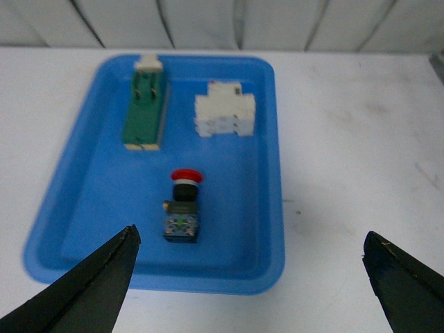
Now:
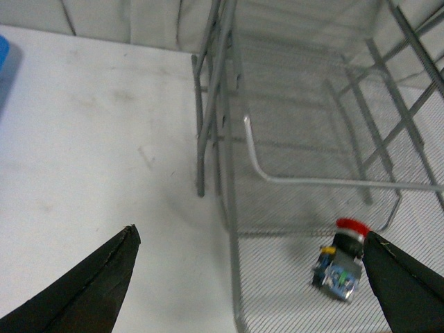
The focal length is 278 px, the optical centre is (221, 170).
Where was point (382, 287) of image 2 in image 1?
on the gripper
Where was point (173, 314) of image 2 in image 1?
out of view
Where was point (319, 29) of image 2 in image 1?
out of view
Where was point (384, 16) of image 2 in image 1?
out of view
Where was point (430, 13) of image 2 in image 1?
out of view
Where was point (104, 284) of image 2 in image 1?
on the gripper
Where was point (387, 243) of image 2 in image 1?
on the gripper
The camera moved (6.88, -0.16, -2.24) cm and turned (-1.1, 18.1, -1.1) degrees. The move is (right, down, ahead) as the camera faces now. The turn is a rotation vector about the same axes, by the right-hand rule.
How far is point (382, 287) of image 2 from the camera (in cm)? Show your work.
Same point in image 1: it moves with the camera, so can't triangulate
Estimated depth ≈ 8.8 cm
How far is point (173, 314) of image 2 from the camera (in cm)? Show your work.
Same point in image 1: out of view, so can't triangulate
Estimated depth ≈ 30.7 cm
